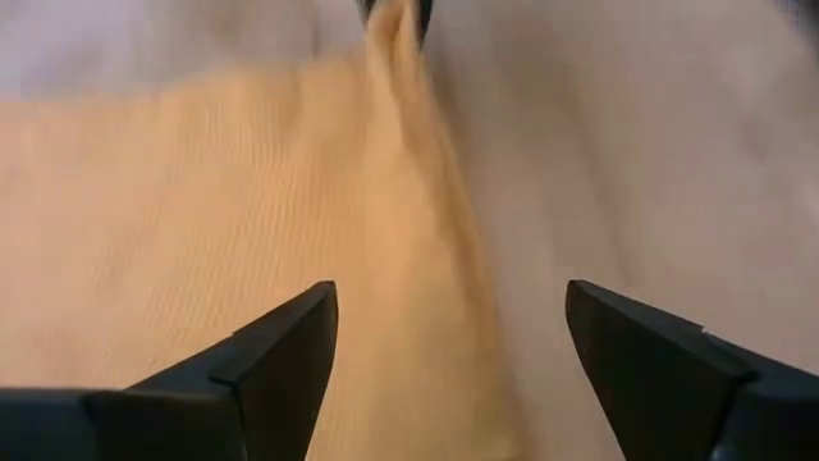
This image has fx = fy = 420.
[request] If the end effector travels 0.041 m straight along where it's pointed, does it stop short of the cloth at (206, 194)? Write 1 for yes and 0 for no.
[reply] 1
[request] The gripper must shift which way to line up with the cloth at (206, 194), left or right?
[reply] Left.
